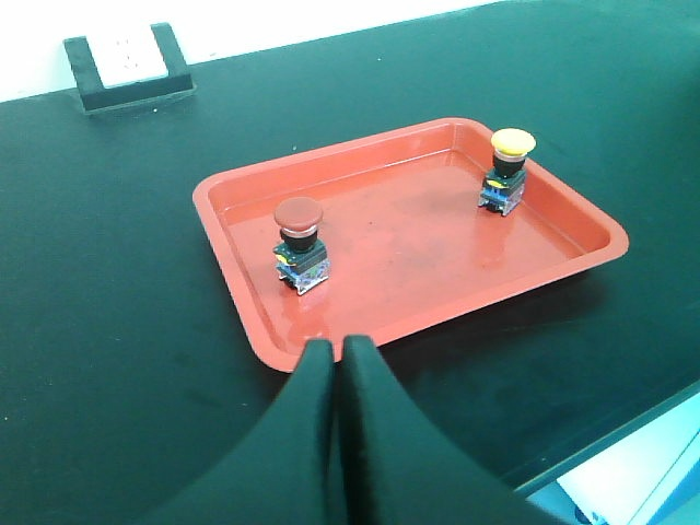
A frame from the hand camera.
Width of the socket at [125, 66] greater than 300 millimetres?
No
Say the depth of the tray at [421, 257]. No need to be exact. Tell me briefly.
Depth: 488 millimetres.
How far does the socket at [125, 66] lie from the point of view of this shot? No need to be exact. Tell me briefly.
It's about 732 millimetres away.
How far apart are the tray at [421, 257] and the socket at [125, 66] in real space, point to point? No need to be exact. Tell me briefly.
Estimated: 505 millimetres.
